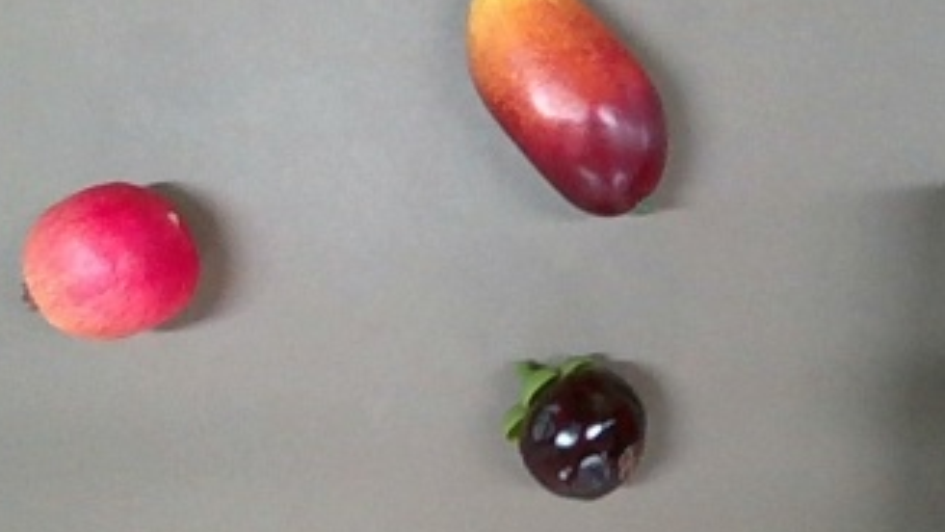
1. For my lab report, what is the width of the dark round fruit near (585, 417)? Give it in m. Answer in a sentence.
The physical width of the dark round fruit near (585, 417) comes out to 0.058 m.
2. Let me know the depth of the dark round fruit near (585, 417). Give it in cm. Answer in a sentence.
Relative to the camera, the dark round fruit near (585, 417) sits at a depth of 49.6 cm.
